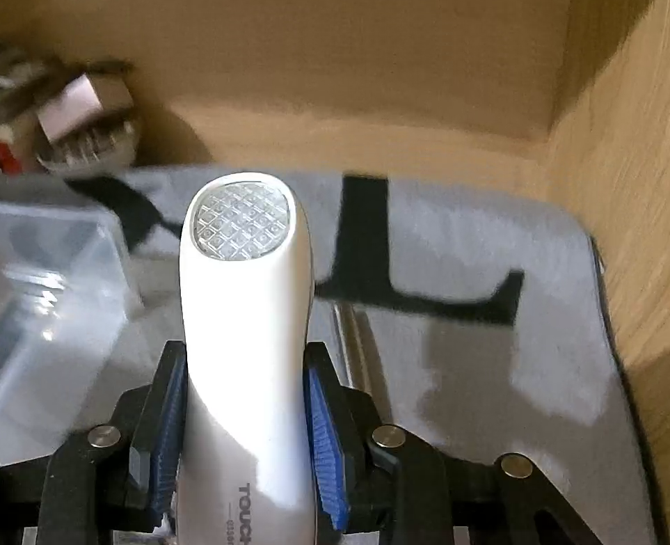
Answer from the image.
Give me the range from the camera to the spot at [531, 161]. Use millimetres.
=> 415
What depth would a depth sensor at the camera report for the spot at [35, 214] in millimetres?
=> 215
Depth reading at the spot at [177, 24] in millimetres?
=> 336
